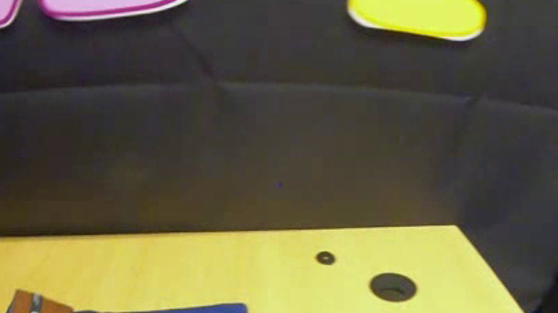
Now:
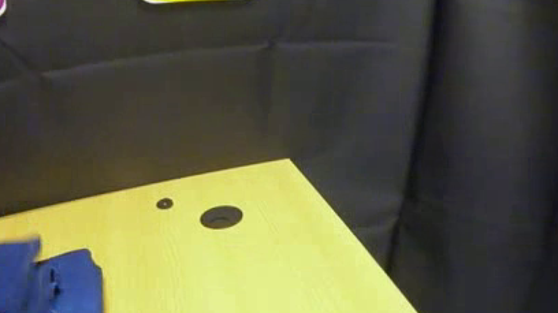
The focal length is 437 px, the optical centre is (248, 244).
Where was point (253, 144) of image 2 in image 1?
[425, 204]
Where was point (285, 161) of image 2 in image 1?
[451, 228]
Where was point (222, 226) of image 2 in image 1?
[396, 297]
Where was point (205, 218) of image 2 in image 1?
[370, 279]
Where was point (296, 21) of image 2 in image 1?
[501, 76]
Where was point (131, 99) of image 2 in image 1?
[317, 132]
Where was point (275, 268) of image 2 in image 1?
out of view
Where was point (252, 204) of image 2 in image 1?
[427, 274]
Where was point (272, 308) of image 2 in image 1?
out of view
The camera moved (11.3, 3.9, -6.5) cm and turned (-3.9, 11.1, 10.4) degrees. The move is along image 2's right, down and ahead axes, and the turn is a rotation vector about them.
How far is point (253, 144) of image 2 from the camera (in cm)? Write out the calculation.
Same point in image 1: (425, 204)
Lens distortion: too large to triangulate
Estimated depth ≈ 66.1 cm
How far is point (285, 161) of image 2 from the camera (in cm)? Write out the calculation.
Same point in image 1: (451, 228)
Lens distortion: too large to triangulate
Estimated depth ≈ 69.4 cm
